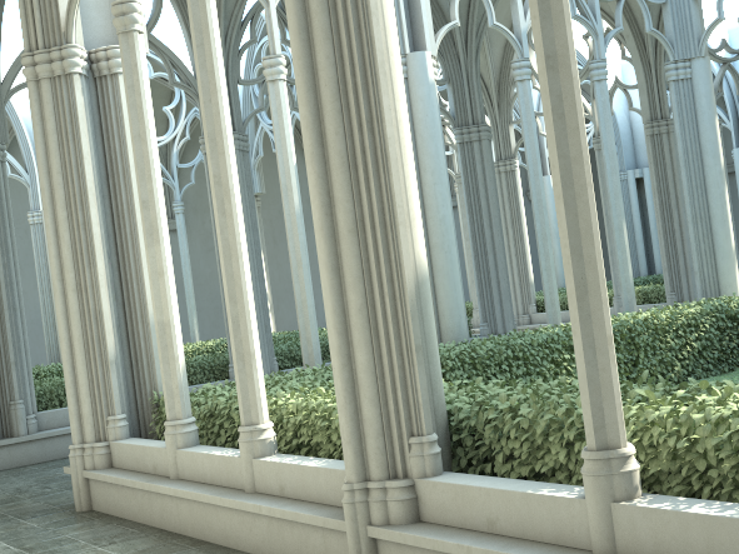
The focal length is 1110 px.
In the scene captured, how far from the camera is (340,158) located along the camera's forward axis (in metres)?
5.96

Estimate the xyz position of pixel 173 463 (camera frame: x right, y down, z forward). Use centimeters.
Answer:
(-150, 143, 854)

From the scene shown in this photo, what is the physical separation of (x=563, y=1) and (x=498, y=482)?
2321 millimetres

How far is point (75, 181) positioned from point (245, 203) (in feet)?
20.2

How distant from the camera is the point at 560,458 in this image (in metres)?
5.45

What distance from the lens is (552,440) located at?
18.0 ft

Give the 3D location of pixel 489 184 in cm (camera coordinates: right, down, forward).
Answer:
(199, -153, 1828)

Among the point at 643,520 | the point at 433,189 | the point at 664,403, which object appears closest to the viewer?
the point at 643,520

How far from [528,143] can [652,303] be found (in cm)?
1040

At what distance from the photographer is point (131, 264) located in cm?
999

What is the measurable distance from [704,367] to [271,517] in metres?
7.45

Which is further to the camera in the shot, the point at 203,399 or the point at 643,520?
the point at 203,399

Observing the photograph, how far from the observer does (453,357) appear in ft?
35.4

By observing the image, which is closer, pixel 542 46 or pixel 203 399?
pixel 542 46

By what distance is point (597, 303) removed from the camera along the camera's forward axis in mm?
4715

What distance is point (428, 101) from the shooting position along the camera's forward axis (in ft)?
38.9

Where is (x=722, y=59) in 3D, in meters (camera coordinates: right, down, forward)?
(7.13, -4.40, 22.24)

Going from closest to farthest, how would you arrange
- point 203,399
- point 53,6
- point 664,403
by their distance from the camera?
point 664,403 < point 203,399 < point 53,6

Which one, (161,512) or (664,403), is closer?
(664,403)

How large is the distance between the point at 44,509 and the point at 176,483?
8.08 ft

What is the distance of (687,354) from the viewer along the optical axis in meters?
12.6

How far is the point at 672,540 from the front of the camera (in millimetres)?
4408

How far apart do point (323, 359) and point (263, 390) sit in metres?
9.52
